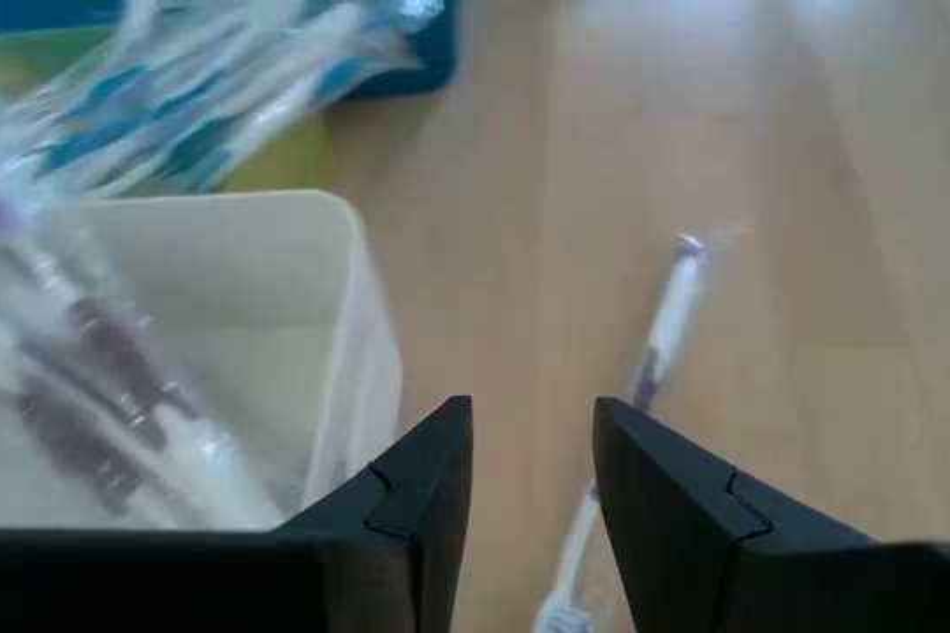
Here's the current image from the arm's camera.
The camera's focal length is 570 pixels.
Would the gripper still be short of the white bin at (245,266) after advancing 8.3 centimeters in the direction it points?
yep

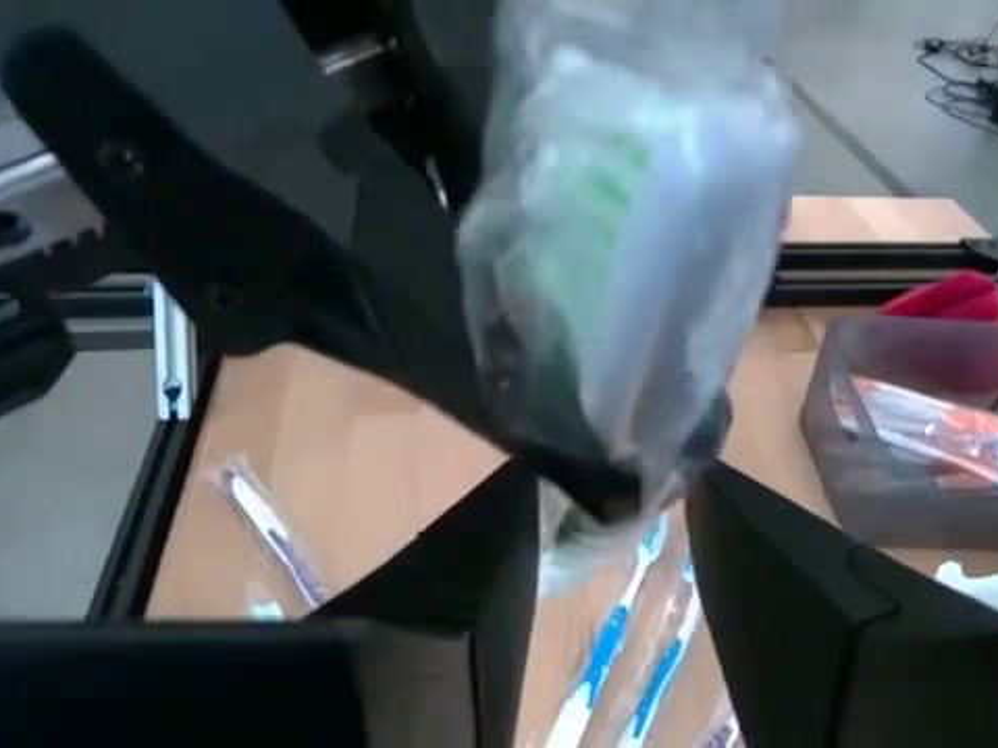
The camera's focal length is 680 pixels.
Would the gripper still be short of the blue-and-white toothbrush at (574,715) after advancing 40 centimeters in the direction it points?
nope

